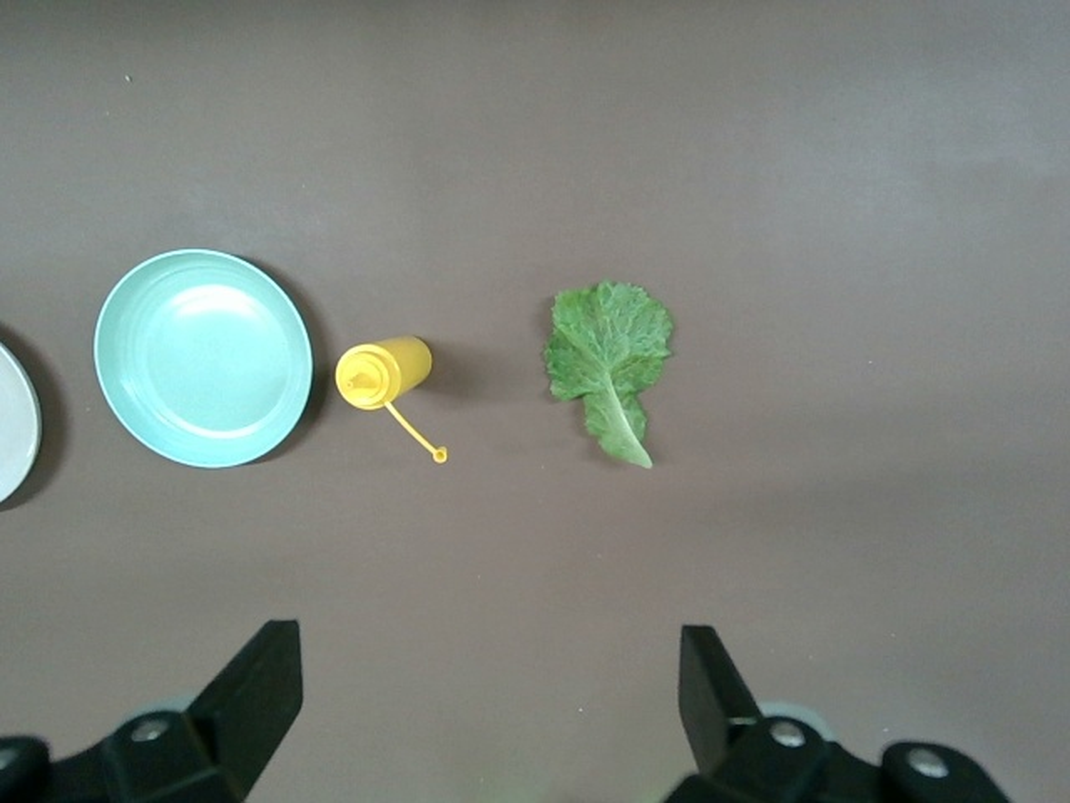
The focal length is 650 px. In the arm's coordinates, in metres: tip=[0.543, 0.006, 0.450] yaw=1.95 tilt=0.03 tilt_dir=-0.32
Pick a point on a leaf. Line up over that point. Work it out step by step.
Leaf: at (607, 347)
Where the gripper would land: (533, 399)
Error right in the image ≈ 0.067 m
Error up in the image ≈ 0.050 m
Image right, in the arm's axes = (cos(yaw), sin(yaw)) = (cos(1.95), sin(1.95)) = (-0.370, 0.929)
Image up, in the arm's axes = (-sin(yaw), cos(yaw)) = (-0.929, -0.370)
Move = error right × image right + error up × image up = 0.067 × (-0.370, 0.929) + 0.050 × (-0.929, -0.370) = (-0.071, 0.044) m
New position = tip + move = (0.543, 0.006) + (-0.071, 0.044) = (0.472, 0.050) m
Length of the move = √((-0.071)² + 0.044²) = 0.084 m
Lined up to begin with (within 0.02 m)? 0.084 ≥ 0.02, so no
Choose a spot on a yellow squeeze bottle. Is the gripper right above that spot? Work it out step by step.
Yellow squeeze bottle: at (377, 372)
Where the gripper would land: (533, 399)
Error right in the image ≈ -0.108 m
Error up in the image ≈ 0.041 m
Image right, in the arm's axes = (cos(yaw), sin(yaw)) = (cos(1.95), sin(1.95)) = (-0.370, 0.929)
Image up, in the arm's axes = (-sin(yaw), cos(yaw)) = (-0.929, -0.370)
Move = error right × image right + error up × image up = -0.108 × (-0.370, 0.929) + 0.041 × (-0.929, -0.370) = (0.002, -0.116) m
New position = tip + move = (0.543, 0.006) + (0.002, -0.116) = (0.545, -0.110) m
Length of the move = √(0.002² + (-0.116)²) = 0.116 m
Lined up (within 0.02 m)? 0.116 ≥ 0.02, so no
